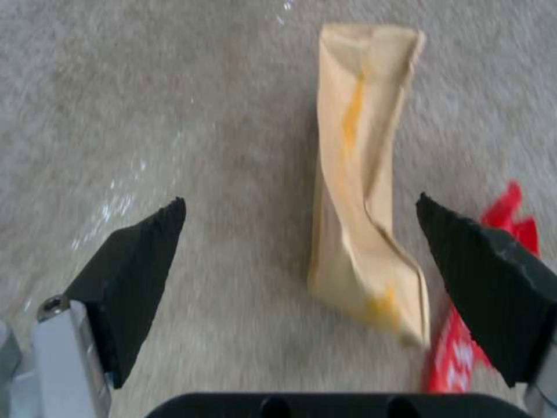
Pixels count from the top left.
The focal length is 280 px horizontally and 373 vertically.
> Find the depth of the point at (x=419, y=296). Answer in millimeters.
195 millimeters
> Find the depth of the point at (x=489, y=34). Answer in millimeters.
334 millimeters
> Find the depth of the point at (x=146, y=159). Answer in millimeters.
254 millimeters
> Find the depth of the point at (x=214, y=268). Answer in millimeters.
245 millimeters
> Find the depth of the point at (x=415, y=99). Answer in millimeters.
302 millimeters
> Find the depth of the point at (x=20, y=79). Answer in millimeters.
251 millimeters
